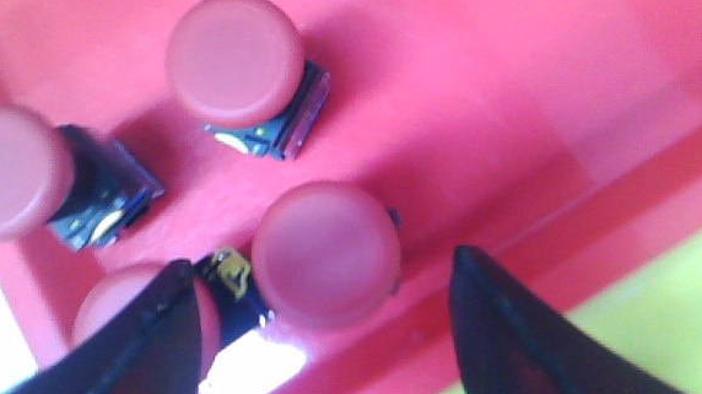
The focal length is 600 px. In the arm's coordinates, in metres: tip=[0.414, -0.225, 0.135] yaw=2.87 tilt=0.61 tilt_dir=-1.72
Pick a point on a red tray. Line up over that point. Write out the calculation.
Red tray: pixel (507, 15)
Where the gripper would land: (344, 299)
Gap right in the image: about 0.062 m
Gap up in the image: about 0.105 m
Image right, in the arm's axes = (cos(yaw), sin(yaw)) = (cos(2.87), sin(2.87)) = (-0.963, 0.268)
Image up, in the arm's axes = (-sin(yaw), cos(yaw)) = (-0.268, -0.963)
Move = gap right * image right + gap up * image up = 0.062 * (-0.963, 0.268) + 0.105 * (-0.268, -0.963) = (-0.088, -0.084) m
Target = tip + move = (0.414, -0.225) + (-0.088, -0.084) = (0.326, -0.309) m
Length of the move = sqrt((-0.088)^2 + (-0.084)^2) = 0.122 m
Lined up before the move (within 0.02 m)? 0.122 >= 0.02, so no
